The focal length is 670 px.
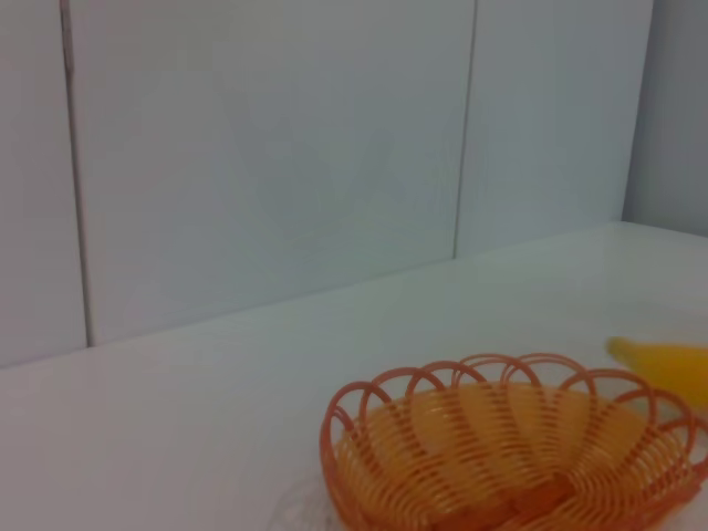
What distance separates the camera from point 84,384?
0.41 metres

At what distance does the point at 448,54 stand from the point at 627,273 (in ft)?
0.93

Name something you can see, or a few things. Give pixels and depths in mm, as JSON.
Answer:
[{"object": "pale panelled wall", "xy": [276, 166], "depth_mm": 522}]

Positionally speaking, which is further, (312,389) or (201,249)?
(201,249)

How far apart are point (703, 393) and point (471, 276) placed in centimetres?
28.1

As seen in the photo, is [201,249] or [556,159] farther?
[556,159]

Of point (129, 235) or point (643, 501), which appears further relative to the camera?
point (129, 235)

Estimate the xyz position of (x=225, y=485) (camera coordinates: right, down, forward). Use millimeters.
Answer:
(-57, 101, 317)

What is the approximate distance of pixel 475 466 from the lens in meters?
0.31

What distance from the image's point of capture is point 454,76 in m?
0.64

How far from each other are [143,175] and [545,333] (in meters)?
0.32

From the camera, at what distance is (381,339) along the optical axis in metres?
0.49

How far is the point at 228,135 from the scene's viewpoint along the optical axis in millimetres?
487

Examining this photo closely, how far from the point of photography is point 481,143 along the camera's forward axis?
691mm

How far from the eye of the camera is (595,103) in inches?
32.42

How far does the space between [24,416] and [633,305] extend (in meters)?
0.48

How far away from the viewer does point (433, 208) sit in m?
0.67

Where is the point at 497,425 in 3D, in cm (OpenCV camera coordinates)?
(7.3, 7.6, 32.6)
